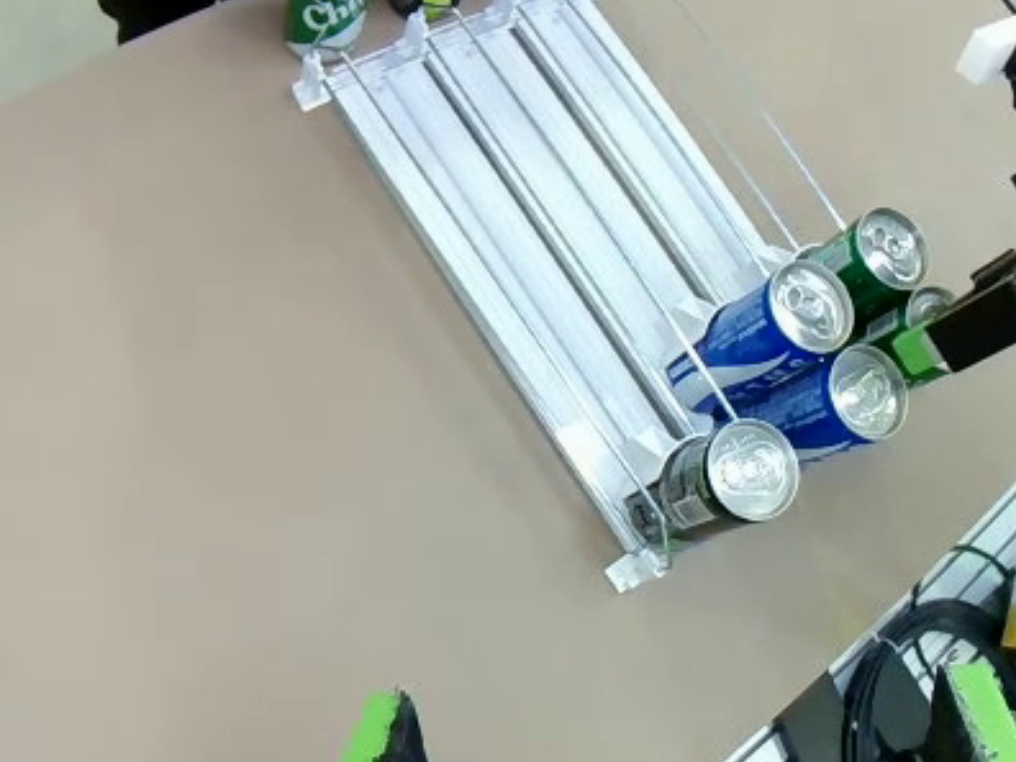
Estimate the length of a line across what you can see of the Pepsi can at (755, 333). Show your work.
Actual span ≈ 5.0 cm
Endpoints: (735, 301), (783, 377)
Apparent span = √((783 - 735)² + (377 - 301)²) = 90 px
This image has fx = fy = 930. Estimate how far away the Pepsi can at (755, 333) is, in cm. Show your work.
Distance = focal length · actual span / apparent span = 930 · 5.0 / 90 = 51.7 cm
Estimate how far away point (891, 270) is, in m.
0.500
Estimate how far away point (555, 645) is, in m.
0.534
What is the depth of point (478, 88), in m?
0.591
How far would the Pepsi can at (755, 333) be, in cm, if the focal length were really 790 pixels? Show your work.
Distance = focal length · actual span / apparent span = 790 · 5.0 / 90 = 43.9 cm
